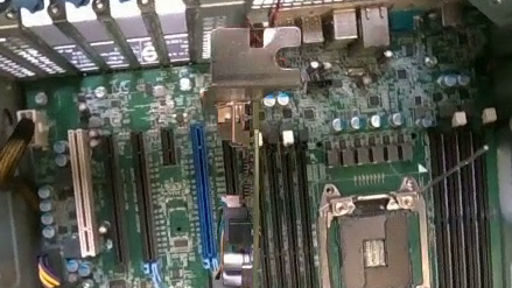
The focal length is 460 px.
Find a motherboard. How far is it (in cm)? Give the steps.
Position in the image: (378, 226)
Edges: (41, 234), (497, 211)
Apparent size = sqrt((497 - 41)^2 + (234 - 211)^2) = 457 px
Real size ≈ 31.7 cm
Depth = focal length * real size / apparent size = 460 * 31.7 / 457 = 31.9 cm
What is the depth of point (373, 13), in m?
0.282
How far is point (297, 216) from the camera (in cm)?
31.9
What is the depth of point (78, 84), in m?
0.316
